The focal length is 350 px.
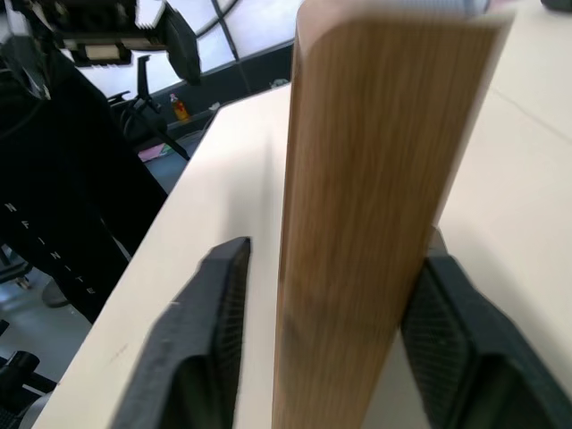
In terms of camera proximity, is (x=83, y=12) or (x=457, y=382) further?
(x=83, y=12)

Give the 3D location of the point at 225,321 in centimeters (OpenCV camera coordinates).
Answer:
(-1.1, 2.0, 6.7)

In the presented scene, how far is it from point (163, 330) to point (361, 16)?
0.061 m

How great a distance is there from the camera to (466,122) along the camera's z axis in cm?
6.0

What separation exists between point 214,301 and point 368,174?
3.8 centimetres

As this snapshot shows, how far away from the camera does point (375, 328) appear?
3.11 inches

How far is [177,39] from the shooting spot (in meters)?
0.197

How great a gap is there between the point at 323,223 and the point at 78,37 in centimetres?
22.3

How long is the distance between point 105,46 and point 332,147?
0.718 feet

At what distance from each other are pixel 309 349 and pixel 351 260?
2.8cm

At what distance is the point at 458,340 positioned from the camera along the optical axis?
0.202ft

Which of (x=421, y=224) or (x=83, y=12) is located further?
(x=83, y=12)

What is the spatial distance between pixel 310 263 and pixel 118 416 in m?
0.042

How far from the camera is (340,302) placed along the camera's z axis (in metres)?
0.075

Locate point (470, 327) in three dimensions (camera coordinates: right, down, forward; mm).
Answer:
(33, 20, 61)

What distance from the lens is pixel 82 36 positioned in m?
0.211

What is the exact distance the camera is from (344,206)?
6.5cm

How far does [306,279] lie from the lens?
0.074 meters

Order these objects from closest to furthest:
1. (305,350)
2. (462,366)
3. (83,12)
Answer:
(462,366), (305,350), (83,12)

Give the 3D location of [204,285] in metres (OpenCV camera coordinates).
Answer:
(-0.016, 0.015, 0.074)

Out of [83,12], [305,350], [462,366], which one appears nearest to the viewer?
[462,366]

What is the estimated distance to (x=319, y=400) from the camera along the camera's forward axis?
0.306ft
